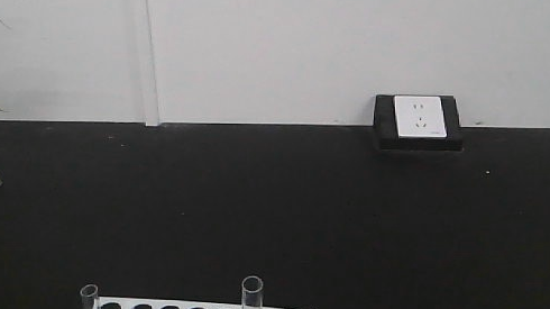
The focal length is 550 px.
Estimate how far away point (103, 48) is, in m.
1.033
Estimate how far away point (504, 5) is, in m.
0.984
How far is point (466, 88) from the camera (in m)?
1.048
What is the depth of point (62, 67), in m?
1.062
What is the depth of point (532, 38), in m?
1.007
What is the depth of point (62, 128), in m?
1.087
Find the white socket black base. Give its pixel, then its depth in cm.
(427, 123), 99.7 cm
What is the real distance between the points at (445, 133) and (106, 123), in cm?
64.7
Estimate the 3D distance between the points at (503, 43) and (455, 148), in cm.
21.4
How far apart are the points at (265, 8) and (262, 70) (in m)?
0.121
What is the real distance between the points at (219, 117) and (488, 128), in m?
0.528
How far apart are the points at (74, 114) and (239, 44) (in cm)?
36.5
